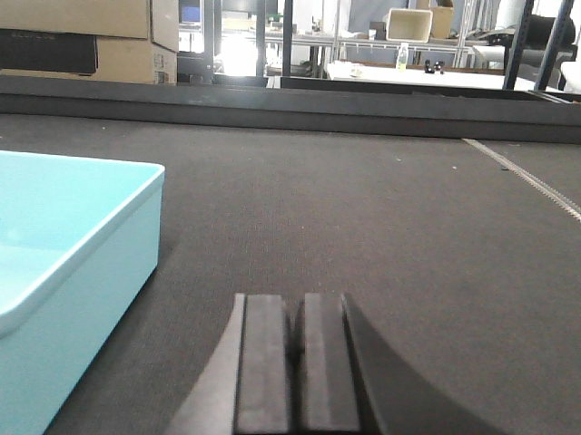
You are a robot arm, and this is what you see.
Query: How much distance separates the camera from the bin seen at [64, 271], in inches? A rough figure will do.
Result: Close to 10 inches.
Query: Can you tell how far pixel [401, 354] is from the camera, in inches? A rough figure will do.
Result: Pixel [401, 354] sits about 14 inches away.
Query: Give me the depth of pixel [174, 287]. Report lengths in inches. A rough figure will do.
Result: Around 17 inches.
Query: depth of pixel [115, 14]
Report lengths in inches. A rough figure will do.
Result: About 37 inches from the camera.
Query: In the actual world, the bin seen at [64, 271] is how far from pixel [115, 14], in inches? A rough figure will do.
Result: Best guess: 33 inches.
Query: What distance is there between pixel [257, 308] and pixel [519, 398], in inches? A rough figure will do.
Result: Around 12 inches.
Query: Which one is less deep in the scene, pixel [257, 308] or pixel [519, 398]?
Result: Pixel [257, 308], it seems.
Query: Depth reading at pixel [143, 260], in inches? A rough figure will do.
Result: It's roughly 16 inches from the lens.
